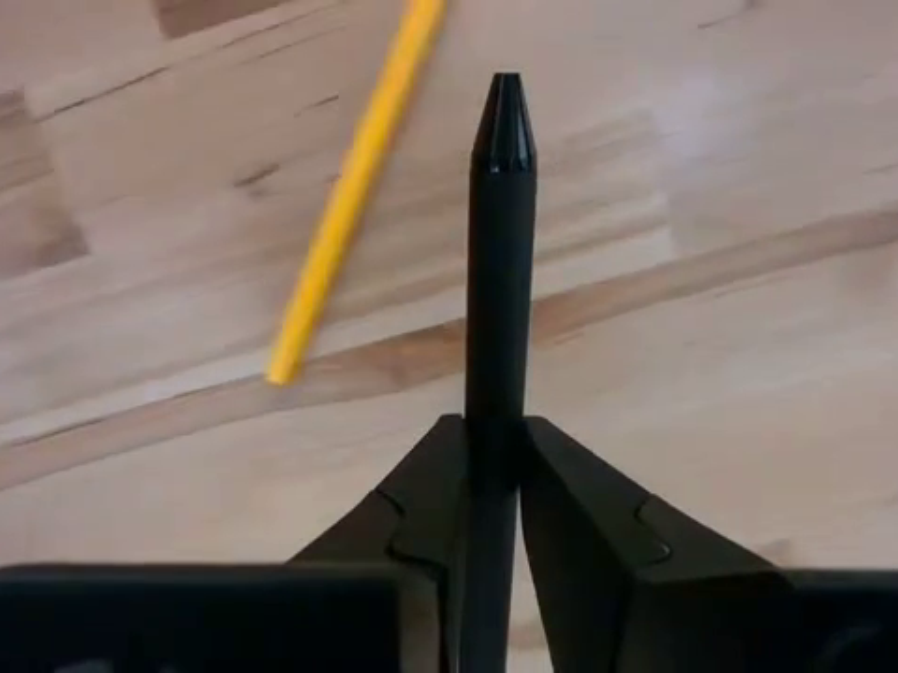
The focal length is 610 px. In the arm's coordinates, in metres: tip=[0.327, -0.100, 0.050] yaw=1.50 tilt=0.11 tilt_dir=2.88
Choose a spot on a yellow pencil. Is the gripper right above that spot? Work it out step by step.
Yellow pencil: pixel (352, 187)
Going straight down, the gripper lands at: (480, 358)
Error right in the picture ~ -0.033 m
Error up in the picture ~ 0.047 m
Picture right, in the arm's axes = (cos(yaw), sin(yaw)) = (cos(1.50), sin(1.50)) = (0.071, 0.997)
Picture up, in the arm's axes = (-sin(yaw), cos(yaw)) = (-0.997, 0.071)
Move = error right * picture right + error up * picture up = -0.033 * (0.071, 0.997) + 0.047 * (-0.997, 0.071) = (-0.049, -0.030) m
New position = tip + move = (0.327, -0.100) + (-0.049, -0.030) = (0.278, -0.130) m
Distance to move = sqrt((-0.049)**2 + (-0.030)**2) = 0.057 m
Lined up (within 0.02 m)? 0.057 >= 0.02, so no
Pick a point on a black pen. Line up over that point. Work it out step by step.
Black pen: pixel (498, 264)
Going straight down, the gripper lands at: (480, 358)
Error right in the picture ~ -0.002 m
Error up in the picture ~ 0.034 m
Picture right, in the arm's axes = (cos(yaw), sin(yaw)) = (cos(1.50), sin(1.50)) = (0.071, 0.997)
Picture up, in the arm's axes = (-sin(yaw), cos(yaw)) = (-0.997, 0.071)
Move = error right * picture right + error up * picture up = -0.002 * (0.071, 0.997) + 0.034 * (-0.997, 0.071) = (-0.034, 0.000) m
New position = tip + move = (0.327, -0.100) + (-0.034, 0.000) = (0.293, -0.100) m
Distance to move = sqrt((-0.034)**2 + 0.000**2) = 0.034 m
Lined up already (within 0.02 m)? 0.034 >= 0.02, so no
